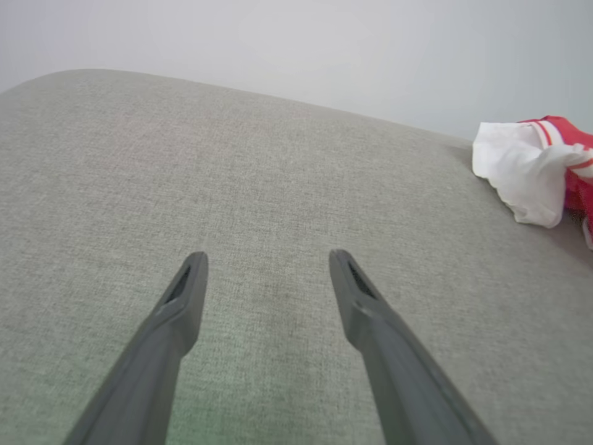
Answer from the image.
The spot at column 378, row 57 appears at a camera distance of 18 inches.
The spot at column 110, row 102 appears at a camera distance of 11 inches.
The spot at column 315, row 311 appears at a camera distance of 6 inches.
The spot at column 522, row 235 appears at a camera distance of 9 inches.
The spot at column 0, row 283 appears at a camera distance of 5 inches.
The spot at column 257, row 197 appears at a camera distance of 8 inches.
